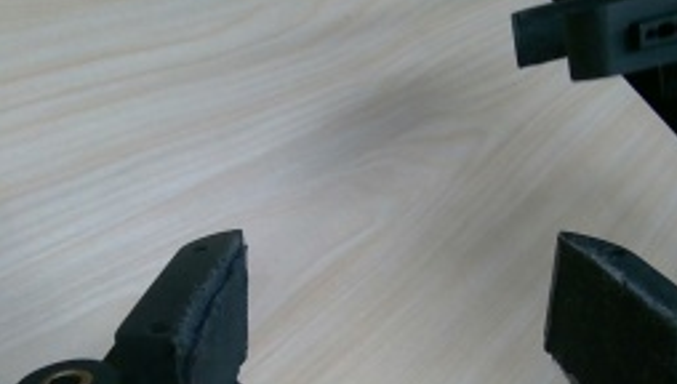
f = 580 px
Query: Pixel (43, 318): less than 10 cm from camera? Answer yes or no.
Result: no
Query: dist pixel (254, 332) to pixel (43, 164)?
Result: 11.1 cm
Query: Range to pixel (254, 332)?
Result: 24.1 cm
